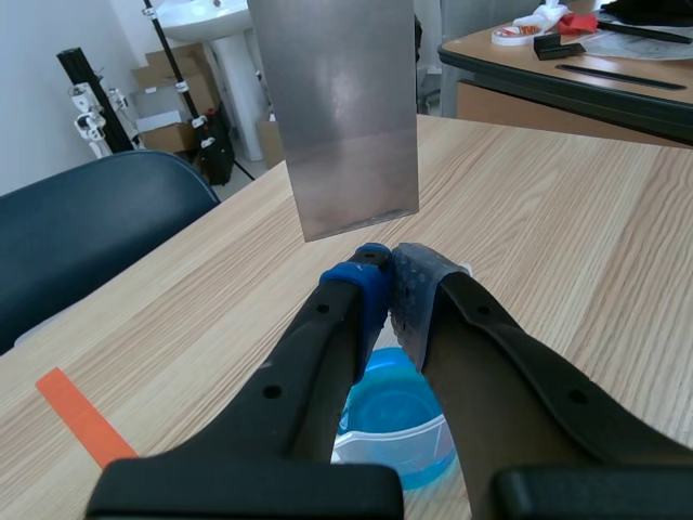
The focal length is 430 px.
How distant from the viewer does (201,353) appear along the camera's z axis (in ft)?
1.095

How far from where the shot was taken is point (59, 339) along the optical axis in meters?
0.372

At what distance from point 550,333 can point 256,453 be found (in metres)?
0.283

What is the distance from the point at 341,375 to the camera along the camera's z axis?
3.64 inches

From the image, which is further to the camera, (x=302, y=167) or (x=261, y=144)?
(x=261, y=144)

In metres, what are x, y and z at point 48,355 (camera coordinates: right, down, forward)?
(-0.257, 0.075, 0.359)

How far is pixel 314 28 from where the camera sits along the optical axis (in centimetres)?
10.3

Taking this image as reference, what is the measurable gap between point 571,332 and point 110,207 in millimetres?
484

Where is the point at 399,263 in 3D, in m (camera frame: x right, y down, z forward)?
(0.014, -0.001, 0.122)

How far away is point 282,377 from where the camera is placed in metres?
0.071

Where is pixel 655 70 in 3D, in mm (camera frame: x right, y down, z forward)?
(394, -254, 543)

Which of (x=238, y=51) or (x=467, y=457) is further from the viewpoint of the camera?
(x=238, y=51)

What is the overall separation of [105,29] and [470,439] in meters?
2.567

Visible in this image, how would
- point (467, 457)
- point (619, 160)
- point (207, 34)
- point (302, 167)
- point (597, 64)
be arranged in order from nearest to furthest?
point (467, 457) → point (302, 167) → point (619, 160) → point (597, 64) → point (207, 34)

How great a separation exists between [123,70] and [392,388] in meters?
2.456

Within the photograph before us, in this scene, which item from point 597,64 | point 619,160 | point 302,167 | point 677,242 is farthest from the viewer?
point 597,64

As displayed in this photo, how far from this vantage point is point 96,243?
484mm

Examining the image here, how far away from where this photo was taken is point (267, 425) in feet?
0.202

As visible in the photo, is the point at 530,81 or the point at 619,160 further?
the point at 530,81

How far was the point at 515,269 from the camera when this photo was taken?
347 millimetres

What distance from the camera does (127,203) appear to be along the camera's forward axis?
1.614 feet

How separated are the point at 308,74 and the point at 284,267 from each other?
299mm

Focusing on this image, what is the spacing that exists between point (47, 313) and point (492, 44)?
0.785 metres
